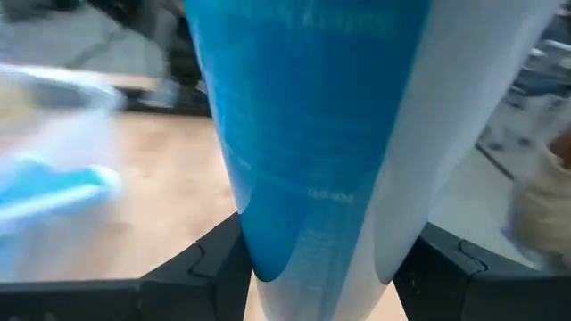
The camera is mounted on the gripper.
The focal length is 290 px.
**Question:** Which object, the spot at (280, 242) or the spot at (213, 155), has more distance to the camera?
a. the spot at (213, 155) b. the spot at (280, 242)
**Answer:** a

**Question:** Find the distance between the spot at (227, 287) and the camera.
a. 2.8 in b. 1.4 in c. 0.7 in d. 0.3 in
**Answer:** a

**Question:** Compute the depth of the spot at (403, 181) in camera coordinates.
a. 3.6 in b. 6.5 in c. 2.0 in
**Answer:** c

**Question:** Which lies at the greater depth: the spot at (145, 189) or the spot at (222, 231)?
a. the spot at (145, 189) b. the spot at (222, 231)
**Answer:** a

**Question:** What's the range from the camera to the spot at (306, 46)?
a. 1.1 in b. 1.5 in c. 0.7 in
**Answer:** b

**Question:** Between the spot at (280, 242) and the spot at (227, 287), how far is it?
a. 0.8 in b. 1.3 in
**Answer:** a

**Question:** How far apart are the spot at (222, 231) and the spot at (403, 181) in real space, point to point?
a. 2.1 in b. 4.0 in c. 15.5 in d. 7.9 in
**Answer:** a

